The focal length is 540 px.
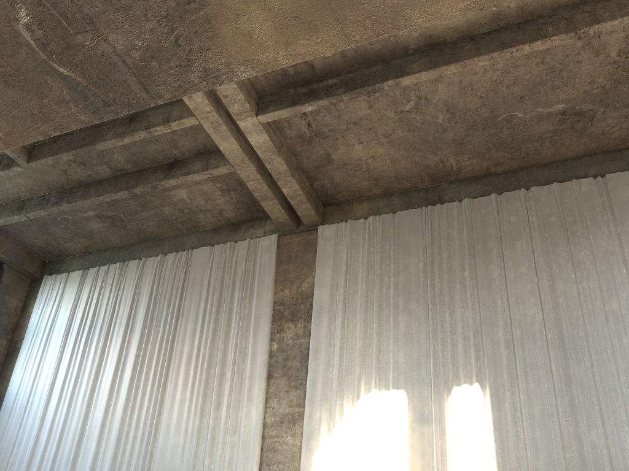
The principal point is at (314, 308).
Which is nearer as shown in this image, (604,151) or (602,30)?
(602,30)

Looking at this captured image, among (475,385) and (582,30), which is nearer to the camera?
(582,30)

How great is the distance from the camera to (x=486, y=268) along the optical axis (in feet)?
35.7

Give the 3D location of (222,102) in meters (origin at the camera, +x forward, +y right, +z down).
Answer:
(10.46, -1.79, -3.99)

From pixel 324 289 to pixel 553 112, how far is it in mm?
5787

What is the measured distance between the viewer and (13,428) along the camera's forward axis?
13.7m

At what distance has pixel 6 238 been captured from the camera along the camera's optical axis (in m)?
15.4

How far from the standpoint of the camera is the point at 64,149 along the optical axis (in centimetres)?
1148

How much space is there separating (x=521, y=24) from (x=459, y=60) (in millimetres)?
1117

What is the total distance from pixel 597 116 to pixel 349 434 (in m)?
7.79

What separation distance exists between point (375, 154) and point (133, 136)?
5020 millimetres

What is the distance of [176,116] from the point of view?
10510 mm

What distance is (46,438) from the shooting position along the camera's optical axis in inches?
518

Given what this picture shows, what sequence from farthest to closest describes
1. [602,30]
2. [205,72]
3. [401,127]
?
[401,127]
[602,30]
[205,72]

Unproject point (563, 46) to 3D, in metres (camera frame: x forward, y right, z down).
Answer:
(9.14, 4.22, -4.44)

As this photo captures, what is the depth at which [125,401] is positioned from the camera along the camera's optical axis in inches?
502

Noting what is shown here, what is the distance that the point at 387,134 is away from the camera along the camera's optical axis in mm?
11151

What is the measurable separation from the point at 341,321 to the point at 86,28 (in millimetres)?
8773

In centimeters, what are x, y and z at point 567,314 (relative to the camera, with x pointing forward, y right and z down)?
(988, 463, 12)

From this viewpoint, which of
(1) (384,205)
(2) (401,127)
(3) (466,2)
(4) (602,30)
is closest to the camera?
(3) (466,2)

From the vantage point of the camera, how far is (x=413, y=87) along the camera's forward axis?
10.1m

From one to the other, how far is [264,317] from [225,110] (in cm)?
452

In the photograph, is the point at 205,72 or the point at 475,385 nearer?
the point at 205,72
